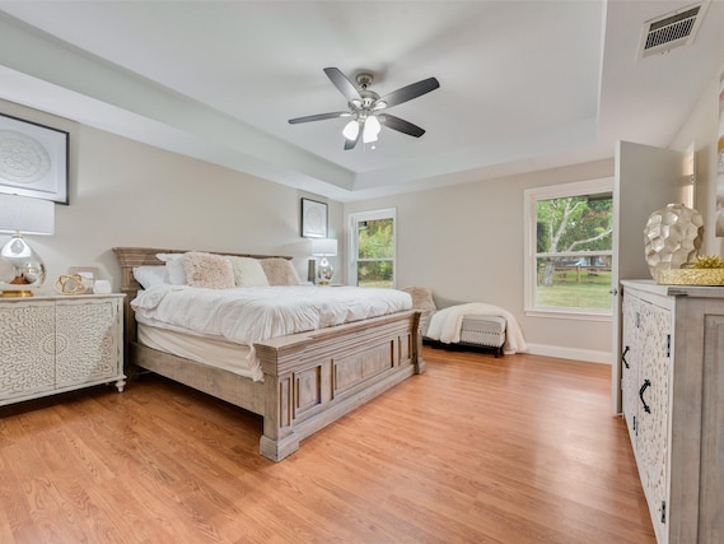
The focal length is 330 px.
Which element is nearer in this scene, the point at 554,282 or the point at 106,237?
the point at 106,237

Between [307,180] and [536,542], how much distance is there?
438 centimetres

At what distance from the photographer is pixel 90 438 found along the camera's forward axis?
1988 millimetres

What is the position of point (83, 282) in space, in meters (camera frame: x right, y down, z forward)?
(-2.43, 0.09, 2.70)

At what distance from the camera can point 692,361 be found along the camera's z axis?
1077 millimetres

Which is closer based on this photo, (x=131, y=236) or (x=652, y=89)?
(x=652, y=89)

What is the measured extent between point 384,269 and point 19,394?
4707 millimetres

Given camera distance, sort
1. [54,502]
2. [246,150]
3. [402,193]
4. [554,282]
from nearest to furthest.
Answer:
[54,502], [246,150], [554,282], [402,193]

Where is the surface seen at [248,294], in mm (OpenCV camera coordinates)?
(-876, 175, 2453)

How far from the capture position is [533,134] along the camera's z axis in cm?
386

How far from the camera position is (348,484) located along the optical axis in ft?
5.38

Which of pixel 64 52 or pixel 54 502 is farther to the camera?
pixel 64 52

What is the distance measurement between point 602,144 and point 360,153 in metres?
2.69

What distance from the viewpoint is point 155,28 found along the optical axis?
2.10 m

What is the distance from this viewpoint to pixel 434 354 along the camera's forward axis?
4290 millimetres

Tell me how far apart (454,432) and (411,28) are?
2674mm

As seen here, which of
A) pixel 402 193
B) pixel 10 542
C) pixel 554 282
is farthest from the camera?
pixel 402 193

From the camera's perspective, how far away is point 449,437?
2.14 meters

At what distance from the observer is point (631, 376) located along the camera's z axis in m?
1.93

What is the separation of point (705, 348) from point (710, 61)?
6.46ft

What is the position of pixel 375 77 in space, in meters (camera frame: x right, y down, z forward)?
(0.10, -1.59, 2.67)

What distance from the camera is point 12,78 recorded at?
2.15m

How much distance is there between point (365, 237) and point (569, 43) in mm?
4054
